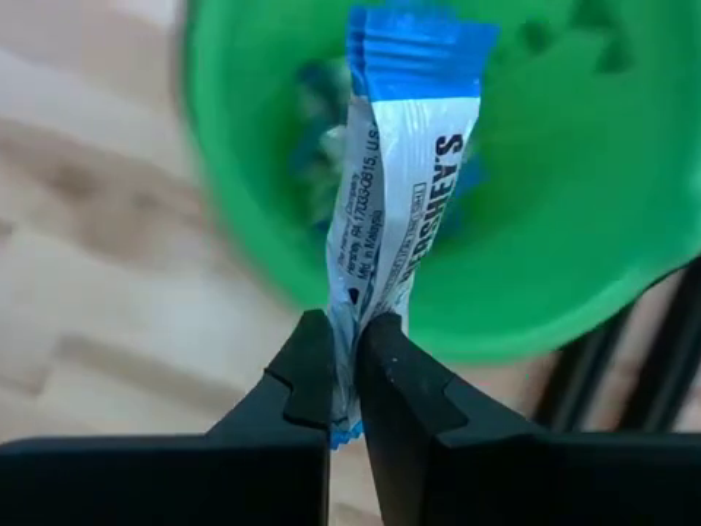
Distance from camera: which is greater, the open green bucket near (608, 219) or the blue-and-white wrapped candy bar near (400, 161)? the open green bucket
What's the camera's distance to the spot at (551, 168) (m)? ~0.216 m
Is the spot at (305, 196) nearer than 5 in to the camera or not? no
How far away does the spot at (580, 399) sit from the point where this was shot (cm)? ~29.3 cm
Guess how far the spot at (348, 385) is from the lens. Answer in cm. ~10.0 cm
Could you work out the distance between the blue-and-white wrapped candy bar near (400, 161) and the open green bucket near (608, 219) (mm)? ~120 mm
